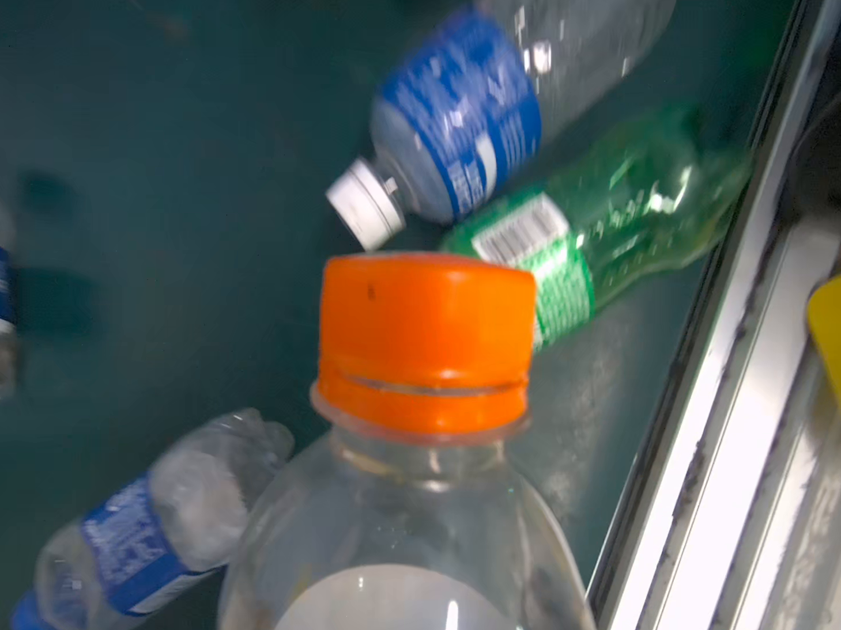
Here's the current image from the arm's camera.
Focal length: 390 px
how wide would u say the white cap located at (x=359, y=199) is
In mm, please.
The breadth of the white cap located at (x=359, y=199) is about 21 millimeters.

